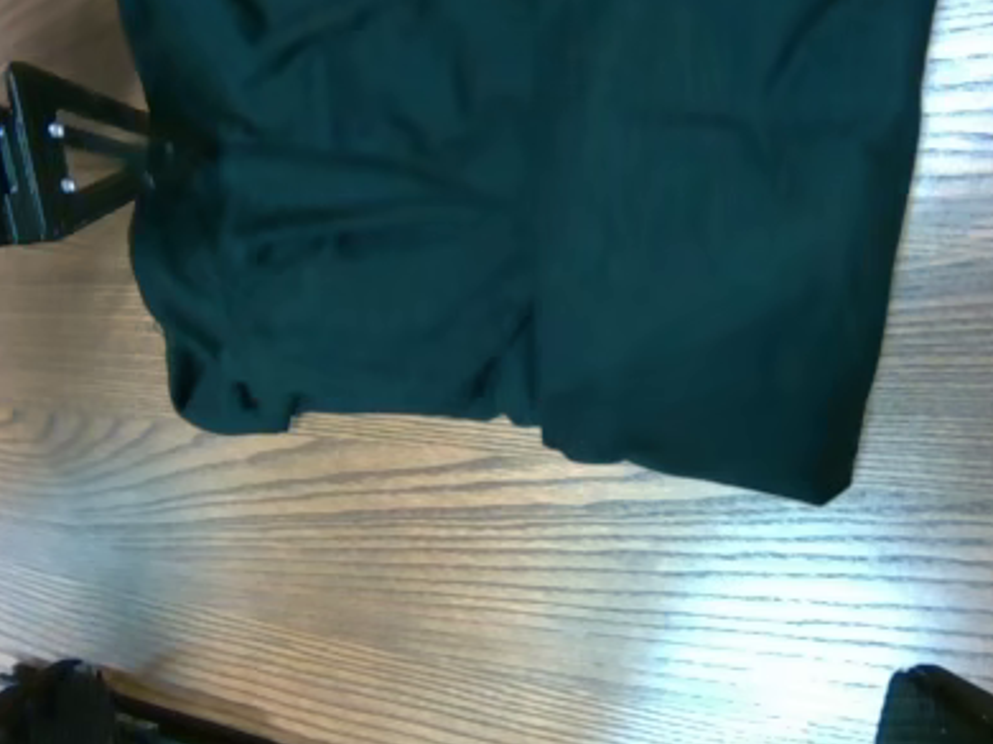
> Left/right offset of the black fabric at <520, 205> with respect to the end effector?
0.9 centimetres right
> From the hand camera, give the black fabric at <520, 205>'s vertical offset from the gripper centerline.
0.4 centimetres up
